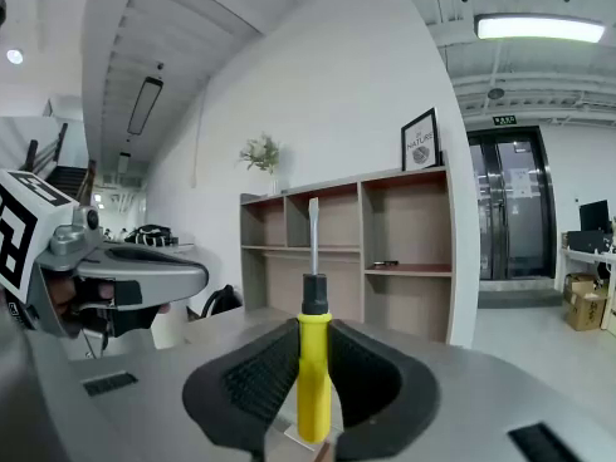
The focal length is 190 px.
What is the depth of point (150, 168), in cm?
338.7
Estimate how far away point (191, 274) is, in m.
0.147
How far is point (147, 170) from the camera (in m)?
3.590
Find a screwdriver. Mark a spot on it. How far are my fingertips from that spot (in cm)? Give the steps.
Where the fingertips would meet: at (300, 313), depth ≈ 10.7 cm
Screwdriver: at (312, 373), depth ≈ 9.9 cm
Forward = object depth - fingertip depth = 9.9 - 10.7 = -0.8 cm
Right of the fingertips ≈ 0.7 cm
Down from the fingertips ≈ 3.8 cm
Straight-line distance = √(forward² + right² + down²) = √((-0.8)² + 0.7² + 3.8²) = 3.9 cm
